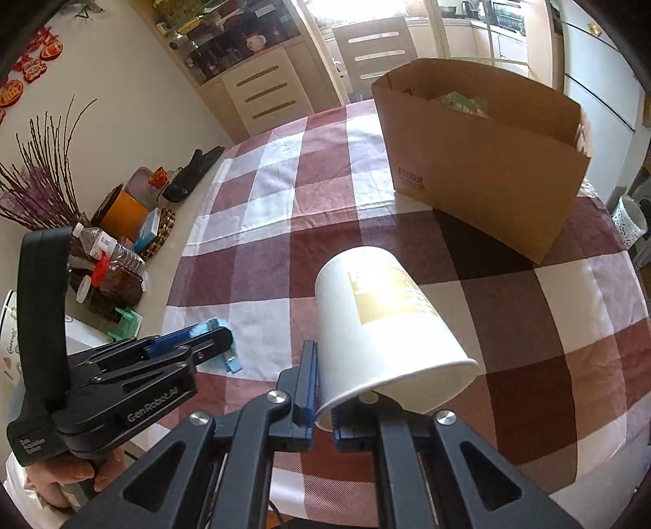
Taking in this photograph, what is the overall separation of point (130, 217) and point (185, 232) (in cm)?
26.7

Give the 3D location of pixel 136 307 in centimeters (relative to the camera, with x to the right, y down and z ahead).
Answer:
(-42.9, 6.2, 46.7)

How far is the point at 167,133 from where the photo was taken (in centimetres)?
83.7

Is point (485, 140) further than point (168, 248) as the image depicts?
No

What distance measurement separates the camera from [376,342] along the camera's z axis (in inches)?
3.27

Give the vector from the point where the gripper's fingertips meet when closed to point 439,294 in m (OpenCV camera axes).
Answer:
(0.129, -0.022, 0.121)

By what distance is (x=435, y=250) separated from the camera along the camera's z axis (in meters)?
0.274

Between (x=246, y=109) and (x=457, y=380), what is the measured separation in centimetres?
136.5

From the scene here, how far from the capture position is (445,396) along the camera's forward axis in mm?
111

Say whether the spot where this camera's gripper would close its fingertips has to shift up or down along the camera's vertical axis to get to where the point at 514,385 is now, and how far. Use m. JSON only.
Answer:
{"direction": "down", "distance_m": 0.067}

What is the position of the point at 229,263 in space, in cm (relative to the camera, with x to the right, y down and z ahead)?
(-14.9, -2.9, 39.2)

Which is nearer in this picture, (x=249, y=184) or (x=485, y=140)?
(x=485, y=140)

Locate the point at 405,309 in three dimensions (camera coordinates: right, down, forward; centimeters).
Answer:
(3.3, 1.1, 9.3)

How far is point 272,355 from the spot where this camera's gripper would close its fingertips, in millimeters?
179

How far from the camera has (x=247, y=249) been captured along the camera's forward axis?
1.280 feet

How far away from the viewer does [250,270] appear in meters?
0.366

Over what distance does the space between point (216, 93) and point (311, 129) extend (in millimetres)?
944

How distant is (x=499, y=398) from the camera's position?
17.8 centimetres

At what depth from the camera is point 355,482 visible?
19.1 centimetres

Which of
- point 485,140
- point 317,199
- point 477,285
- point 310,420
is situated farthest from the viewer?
point 317,199

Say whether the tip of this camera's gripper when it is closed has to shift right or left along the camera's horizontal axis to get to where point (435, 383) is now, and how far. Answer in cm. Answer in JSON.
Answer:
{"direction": "right", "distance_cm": 6.1}

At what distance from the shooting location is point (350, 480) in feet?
0.633

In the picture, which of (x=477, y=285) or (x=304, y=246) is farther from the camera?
(x=304, y=246)

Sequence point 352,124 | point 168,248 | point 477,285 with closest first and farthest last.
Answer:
point 477,285 → point 352,124 → point 168,248

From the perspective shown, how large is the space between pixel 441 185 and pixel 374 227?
0.344 ft

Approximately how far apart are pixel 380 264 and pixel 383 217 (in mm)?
225

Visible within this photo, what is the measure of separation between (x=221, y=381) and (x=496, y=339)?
0.336 meters
